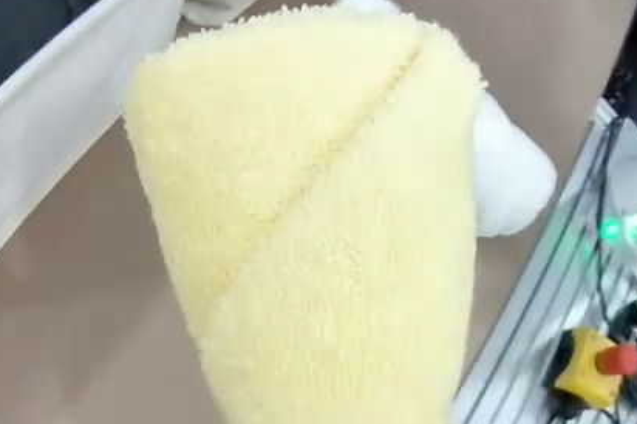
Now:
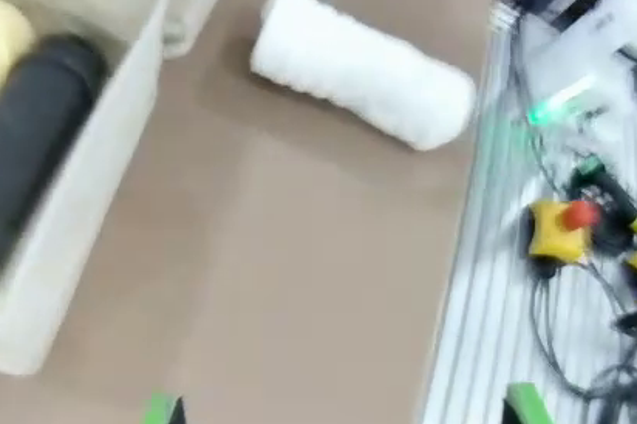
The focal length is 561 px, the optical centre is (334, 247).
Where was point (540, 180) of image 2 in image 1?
[592, 304]
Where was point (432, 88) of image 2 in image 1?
[511, 162]
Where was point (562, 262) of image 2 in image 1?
[586, 405]
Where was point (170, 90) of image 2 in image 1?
hidden
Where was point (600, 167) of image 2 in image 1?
out of view
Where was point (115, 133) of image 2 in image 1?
[73, 86]
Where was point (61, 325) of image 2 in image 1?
out of view
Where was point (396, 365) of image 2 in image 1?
out of view
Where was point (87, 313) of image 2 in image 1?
out of view
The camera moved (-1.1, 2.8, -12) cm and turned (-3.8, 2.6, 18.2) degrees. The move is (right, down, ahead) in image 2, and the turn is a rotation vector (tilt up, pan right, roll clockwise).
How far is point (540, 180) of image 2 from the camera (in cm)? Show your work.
In image 1: (592, 304)
Lens distortion: too large to triangulate
Depth ≈ 82.1 cm
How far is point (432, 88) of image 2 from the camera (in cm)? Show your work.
In image 1: (511, 162)
Lens distortion: too large to triangulate
Depth ≈ 49.6 cm
